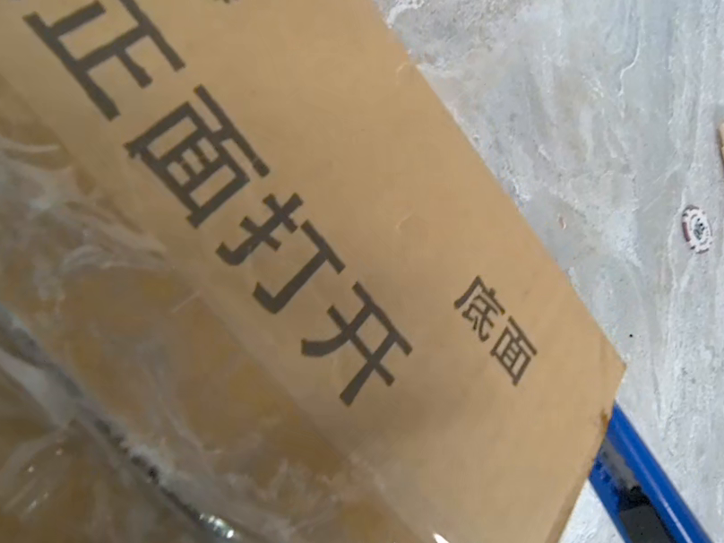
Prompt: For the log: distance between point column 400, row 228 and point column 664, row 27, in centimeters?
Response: 55.1

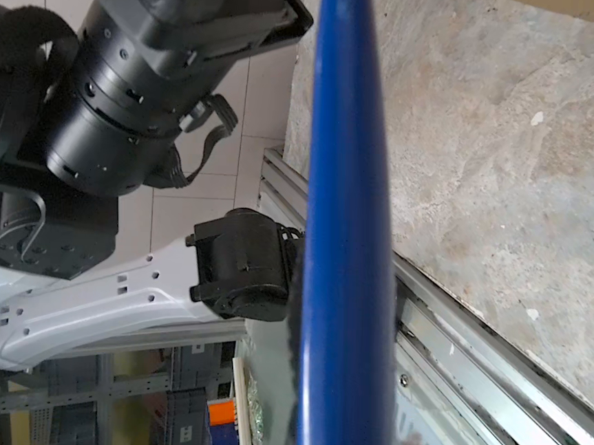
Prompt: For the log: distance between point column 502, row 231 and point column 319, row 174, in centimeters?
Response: 25.8

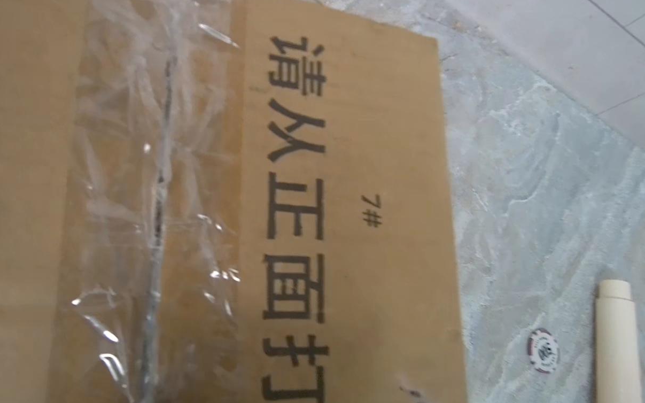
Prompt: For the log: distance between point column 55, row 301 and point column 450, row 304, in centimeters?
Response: 12.7

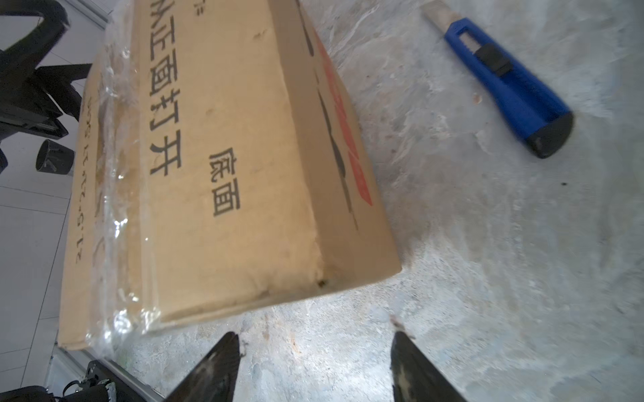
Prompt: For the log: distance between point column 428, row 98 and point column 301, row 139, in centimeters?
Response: 23.0

